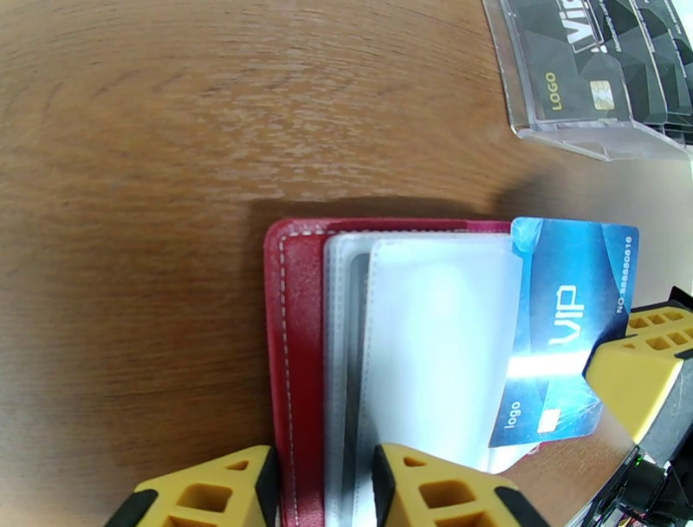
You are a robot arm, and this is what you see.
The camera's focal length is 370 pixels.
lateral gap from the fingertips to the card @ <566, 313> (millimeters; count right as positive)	+70
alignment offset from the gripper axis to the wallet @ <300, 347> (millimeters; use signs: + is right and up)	(-9, +34)
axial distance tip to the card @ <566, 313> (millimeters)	19
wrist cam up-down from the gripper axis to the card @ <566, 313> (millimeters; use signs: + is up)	+30
